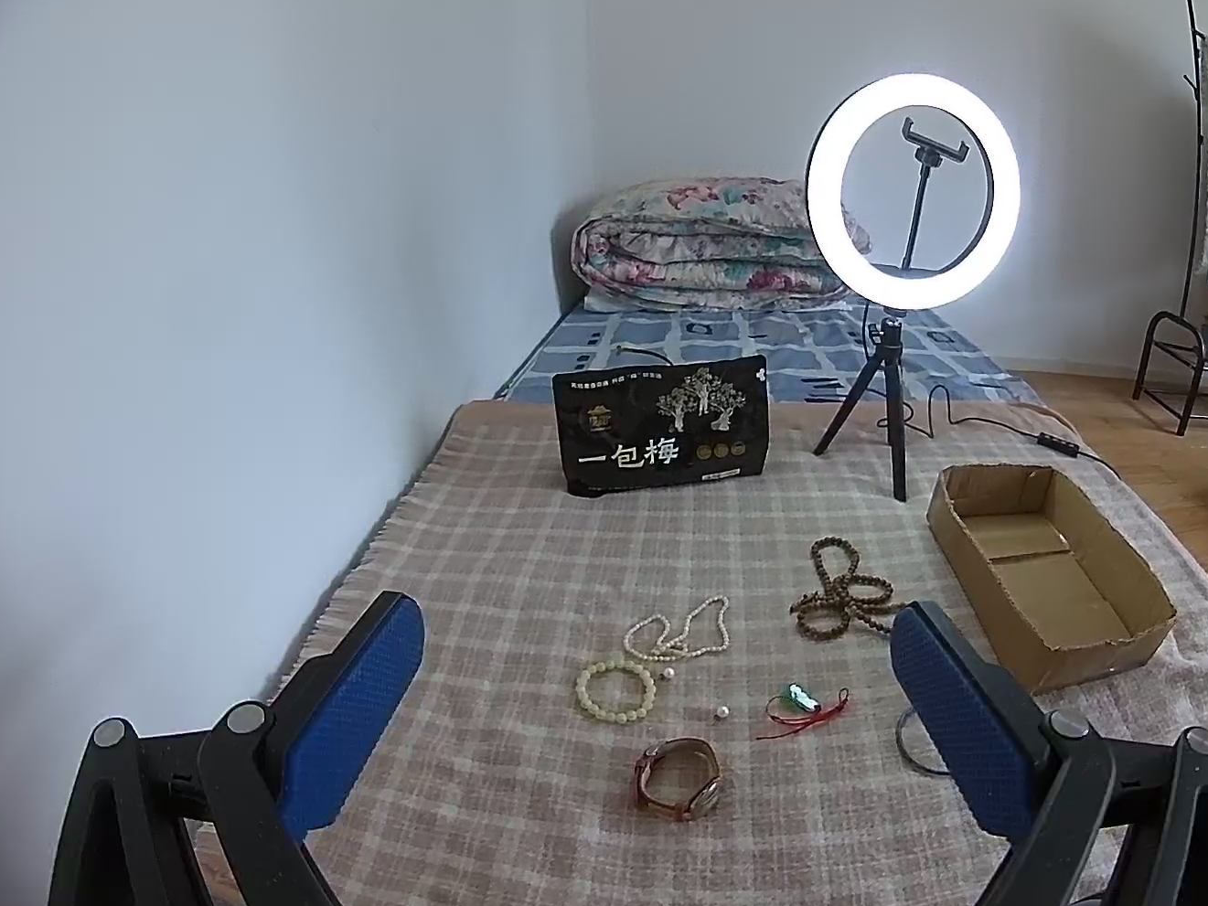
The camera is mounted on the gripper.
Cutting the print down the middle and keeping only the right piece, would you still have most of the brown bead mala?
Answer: yes
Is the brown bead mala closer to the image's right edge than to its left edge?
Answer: yes
